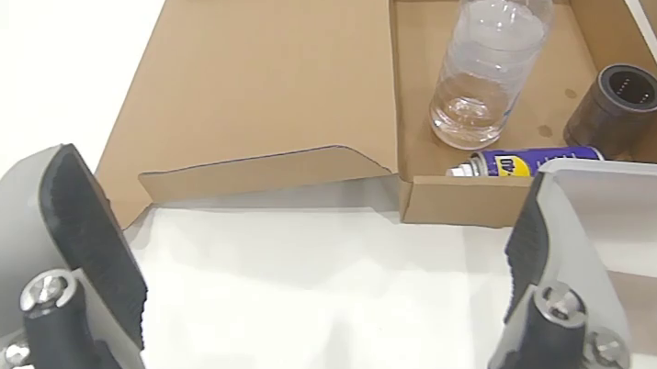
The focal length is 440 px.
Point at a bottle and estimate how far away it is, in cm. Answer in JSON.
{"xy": [499, 36], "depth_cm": 28.7}
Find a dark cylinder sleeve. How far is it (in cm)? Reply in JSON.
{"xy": [626, 96], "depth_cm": 34.8}
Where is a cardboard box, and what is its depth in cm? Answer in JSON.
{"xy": [278, 72], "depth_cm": 40.8}
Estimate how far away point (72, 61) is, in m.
0.49
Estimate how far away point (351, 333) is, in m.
0.31
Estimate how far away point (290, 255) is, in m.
0.35
